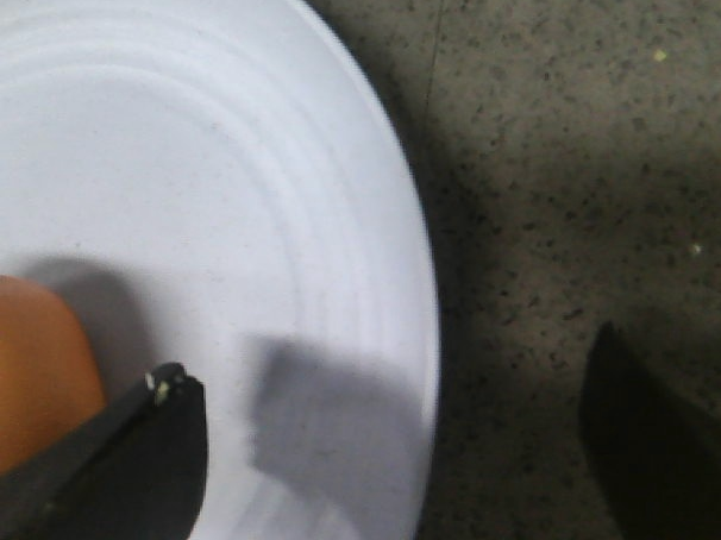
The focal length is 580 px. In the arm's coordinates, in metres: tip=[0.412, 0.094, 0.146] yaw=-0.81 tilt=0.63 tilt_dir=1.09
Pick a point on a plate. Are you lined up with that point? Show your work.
Plate: pixel (207, 182)
Spot straight below the gripper: (392, 401)
Error right in the picture ≈ -0.054 m
Error up in the picture ≈ 0.057 m
Picture right, in the arm's axes = (cos(yaw), sin(yaw)) = (cos(-0.81), sin(-0.81)) = (0.689, -0.724)
Picture up, in the arm's axes = (-sin(yaw), cos(yaw)) = (0.724, 0.689)
Move = error right × picture right + error up × picture up = -0.054 × (0.689, -0.724) + 0.057 × (0.724, 0.689) = (0.004, 0.078) m
Target = tip + move = (0.412, 0.094) + (0.004, 0.078) = (0.416, 0.172) m
Length of the move = √(0.004² + 0.078²) = 0.078 m
Lined up (within 0.02 m)? 0.078 ≥ 0.02, so no
